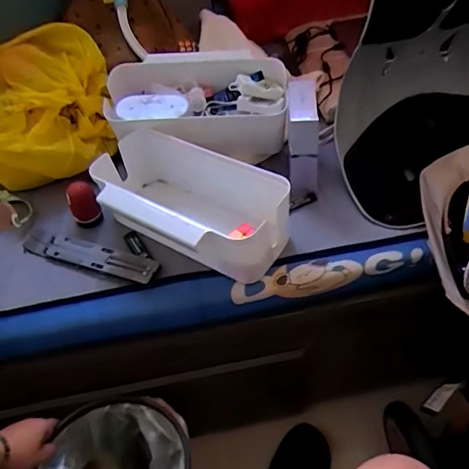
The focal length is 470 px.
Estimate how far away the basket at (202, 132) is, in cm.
91.0
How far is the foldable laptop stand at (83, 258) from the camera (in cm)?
79.8
